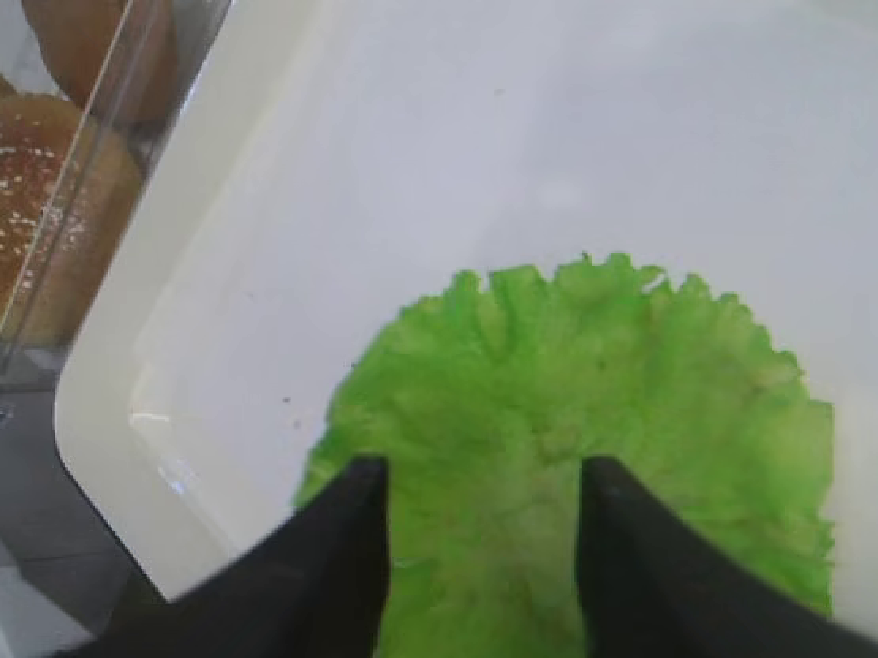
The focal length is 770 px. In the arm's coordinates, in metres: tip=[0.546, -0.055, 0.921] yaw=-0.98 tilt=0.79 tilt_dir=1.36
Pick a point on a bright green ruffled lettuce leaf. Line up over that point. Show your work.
Bright green ruffled lettuce leaf: pixel (500, 383)
Where the gripper would land: (666, 501)
Error right in the picture ≈ -0.032 m
Error up in the picture ≈ 0.028 m
Picture right, in the arm's axes = (cos(yaw), sin(yaw)) = (cos(-0.98), sin(-0.98)) = (0.557, -0.830)
Picture up, in the arm's axes = (-sin(yaw), cos(yaw)) = (0.830, 0.557)
Move = error right × picture right + error up × picture up = -0.032 × (0.557, -0.830) + 0.028 × (0.830, 0.557) = (0.005, 0.042) m
Target = tip + move = (0.546, -0.055) + (0.005, 0.042) = (0.551, -0.013) m
Distance to move = √(0.005² + 0.042²) = 0.042 m
Lined up before the move (within 0.02 m)? 0.042 ≥ 0.02, so no
